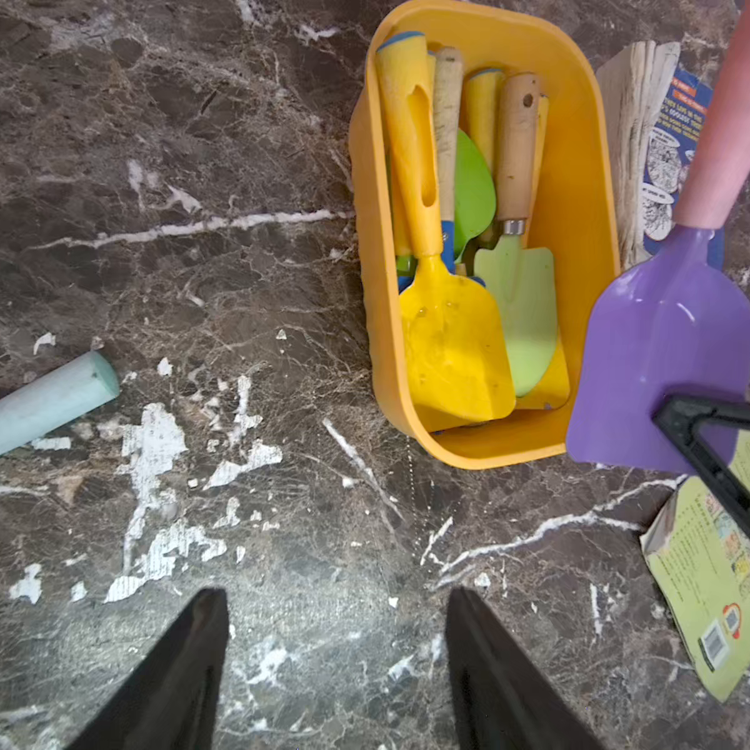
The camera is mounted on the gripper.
In the photo, the yellow-orange box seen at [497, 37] is found to the right of the gripper.
In the photo, the purple shovel seen at [672, 332] is found to the right of the gripper.
In the photo, the yellow shovel seen at [460, 379] is found to the right of the gripper.
The up/down move of the end effector in its own frame that lines it up with the purple shovel seen at [672, 332] is 0.8 inches up.
